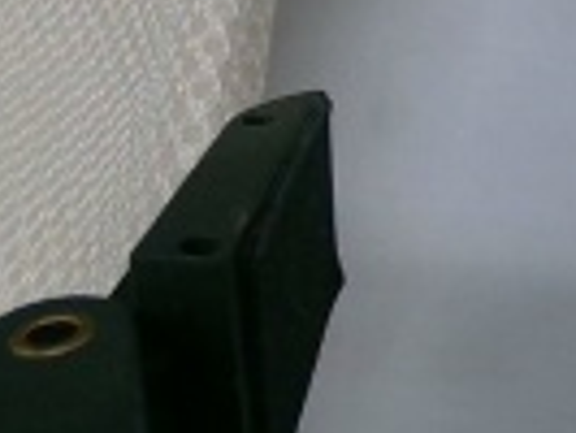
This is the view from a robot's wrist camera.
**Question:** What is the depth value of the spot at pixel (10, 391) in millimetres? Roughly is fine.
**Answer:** 68

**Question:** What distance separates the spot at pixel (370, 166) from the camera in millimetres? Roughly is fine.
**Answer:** 155

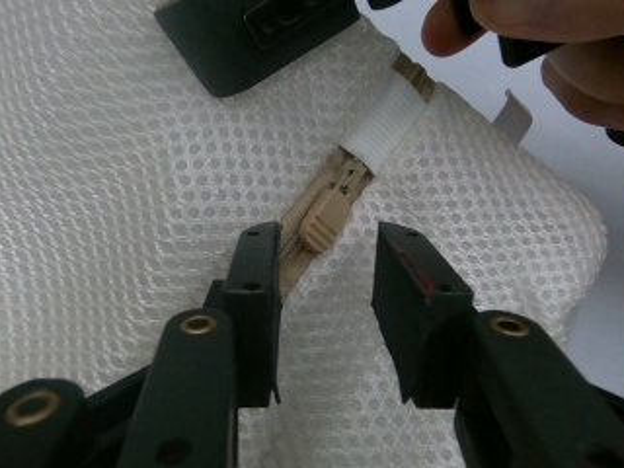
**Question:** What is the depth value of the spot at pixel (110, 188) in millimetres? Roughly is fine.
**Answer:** 114

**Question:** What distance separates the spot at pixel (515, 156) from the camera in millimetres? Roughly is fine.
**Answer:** 130

